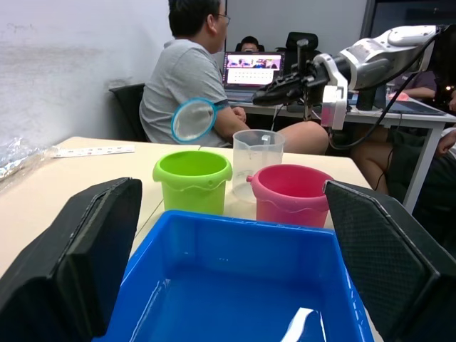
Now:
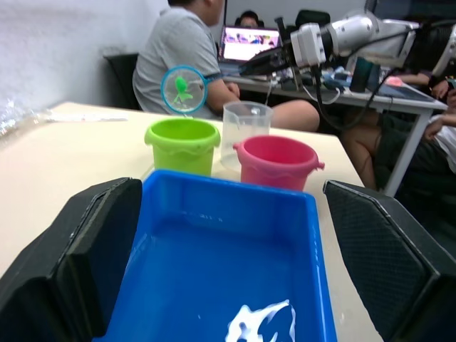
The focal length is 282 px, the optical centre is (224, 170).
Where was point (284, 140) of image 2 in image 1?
[300, 169]
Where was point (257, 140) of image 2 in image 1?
[272, 171]
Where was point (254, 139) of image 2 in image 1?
[268, 170]
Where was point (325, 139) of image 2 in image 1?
[338, 162]
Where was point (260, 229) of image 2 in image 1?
[283, 271]
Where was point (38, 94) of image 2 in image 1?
[45, 131]
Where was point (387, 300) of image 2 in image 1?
on the gripper
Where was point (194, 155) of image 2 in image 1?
[205, 190]
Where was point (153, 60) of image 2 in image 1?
[160, 91]
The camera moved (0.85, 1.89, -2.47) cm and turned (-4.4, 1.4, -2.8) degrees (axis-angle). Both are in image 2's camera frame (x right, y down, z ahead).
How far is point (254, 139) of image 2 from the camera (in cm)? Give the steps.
Same point in image 1: (268, 170)
Lens distortion: small
With the camera's turn undone = (268, 170) rotated by (4.4, -1.4, 2.8) degrees = (262, 150)
Shift in y = 150 − 139 = 11 px
Pixels from centre = 150 − 170 = -20 px
Depth = (focal length × move down − pixels from centre × move ahead) / shift = (282 × 1.89 − (-20) × (-2.47)) / 11 = (532.98 − 49.4) / 11 = 483.58 / 11 = 44.0 cm
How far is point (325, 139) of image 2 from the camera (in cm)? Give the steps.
Same point in image 1: (338, 162)
Lens distortion: small
With the camera's turn undone = (338, 162) rotated by (4.4, -1.4, 2.8) degrees = (331, 146)
Shift in y = 146 − 139 = 7 px, too small to triangulate
Depth by eye ≈ 72.3 cm
